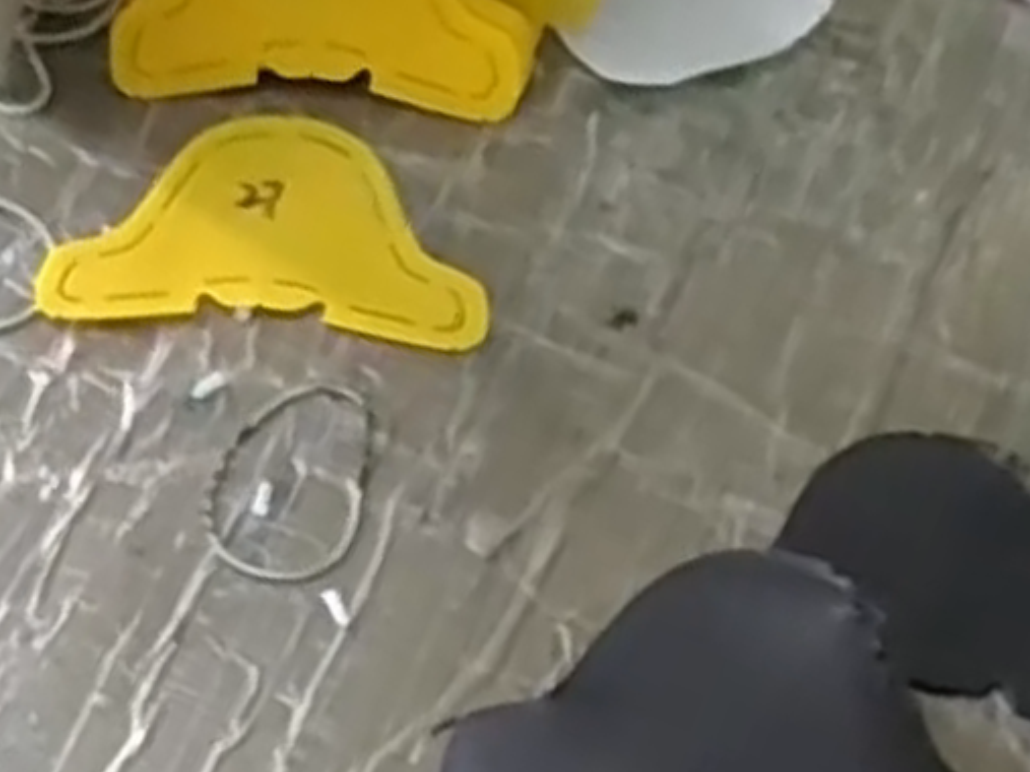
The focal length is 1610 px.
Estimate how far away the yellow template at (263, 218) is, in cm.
52.6
